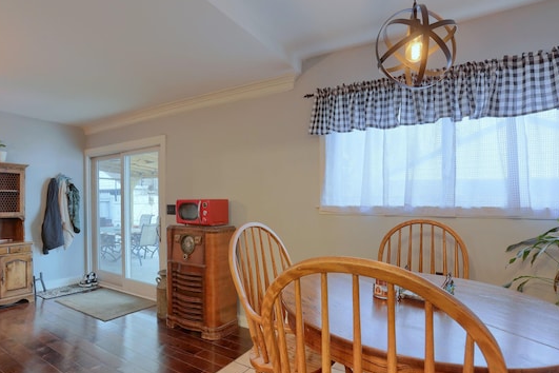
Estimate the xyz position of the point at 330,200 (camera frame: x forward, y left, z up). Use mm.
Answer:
(2600, -414, -122)

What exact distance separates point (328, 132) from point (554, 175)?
4.65ft

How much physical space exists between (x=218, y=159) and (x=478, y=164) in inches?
88.5

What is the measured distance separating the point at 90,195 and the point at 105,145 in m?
0.84

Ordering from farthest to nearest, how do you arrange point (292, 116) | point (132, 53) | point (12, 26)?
point (292, 116) > point (132, 53) > point (12, 26)

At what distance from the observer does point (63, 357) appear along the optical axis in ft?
7.25

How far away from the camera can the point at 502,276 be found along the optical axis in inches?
81.1

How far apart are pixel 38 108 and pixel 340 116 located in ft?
11.6

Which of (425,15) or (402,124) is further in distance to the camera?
(402,124)

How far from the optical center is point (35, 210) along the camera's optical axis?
12.8 feet

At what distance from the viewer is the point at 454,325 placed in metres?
1.02

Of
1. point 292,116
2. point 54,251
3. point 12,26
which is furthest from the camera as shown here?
point 54,251

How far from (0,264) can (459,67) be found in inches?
186

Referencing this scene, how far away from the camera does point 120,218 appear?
164 inches

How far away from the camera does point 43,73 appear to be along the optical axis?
263 cm

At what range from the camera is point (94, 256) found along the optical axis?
442 cm

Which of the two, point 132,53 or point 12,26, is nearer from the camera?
point 12,26

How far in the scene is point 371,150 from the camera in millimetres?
2458

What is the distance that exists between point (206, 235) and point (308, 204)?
0.95 meters

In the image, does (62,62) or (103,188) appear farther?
(103,188)

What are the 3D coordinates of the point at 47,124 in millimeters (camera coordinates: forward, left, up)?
(4088, 3187, 845)

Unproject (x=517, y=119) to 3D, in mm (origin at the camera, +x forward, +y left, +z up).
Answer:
(2049, -1477, 413)

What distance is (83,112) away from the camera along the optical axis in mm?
3761
